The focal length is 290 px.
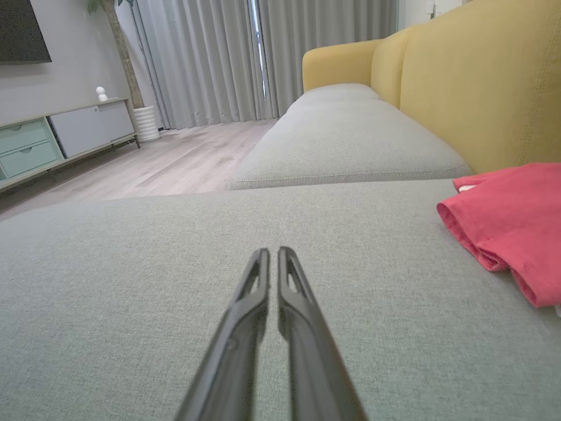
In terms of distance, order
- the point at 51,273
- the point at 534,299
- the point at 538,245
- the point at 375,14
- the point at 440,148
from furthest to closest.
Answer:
the point at 375,14
the point at 440,148
the point at 51,273
the point at 538,245
the point at 534,299

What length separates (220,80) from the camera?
12.113ft

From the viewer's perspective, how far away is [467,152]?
0.690m

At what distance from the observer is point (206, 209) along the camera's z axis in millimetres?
415

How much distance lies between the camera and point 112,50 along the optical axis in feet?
10.274

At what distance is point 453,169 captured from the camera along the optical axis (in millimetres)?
608

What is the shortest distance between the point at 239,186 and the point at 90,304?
0.457 meters

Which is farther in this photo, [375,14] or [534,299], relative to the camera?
[375,14]

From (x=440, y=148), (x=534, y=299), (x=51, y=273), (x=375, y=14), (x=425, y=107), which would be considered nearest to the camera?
(x=534, y=299)

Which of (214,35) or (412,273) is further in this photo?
(214,35)

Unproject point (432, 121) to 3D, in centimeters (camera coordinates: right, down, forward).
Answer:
(49.2, -28.9, 96.9)

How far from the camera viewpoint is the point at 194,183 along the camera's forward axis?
5.758 feet

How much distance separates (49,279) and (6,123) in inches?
84.67

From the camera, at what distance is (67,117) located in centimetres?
216.5

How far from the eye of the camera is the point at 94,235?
380mm

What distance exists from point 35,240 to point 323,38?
141.81 inches

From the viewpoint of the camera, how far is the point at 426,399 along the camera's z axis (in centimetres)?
16.0

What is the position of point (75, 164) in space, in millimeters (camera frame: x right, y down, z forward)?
(-1954, -439, 2678)

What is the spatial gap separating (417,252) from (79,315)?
31.7 centimetres

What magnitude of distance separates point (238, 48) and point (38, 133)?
2.384 meters

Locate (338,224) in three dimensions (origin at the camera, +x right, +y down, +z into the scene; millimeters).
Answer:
(65, 16, 329)

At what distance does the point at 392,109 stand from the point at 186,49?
3.280 m

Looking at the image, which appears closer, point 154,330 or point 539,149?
point 154,330
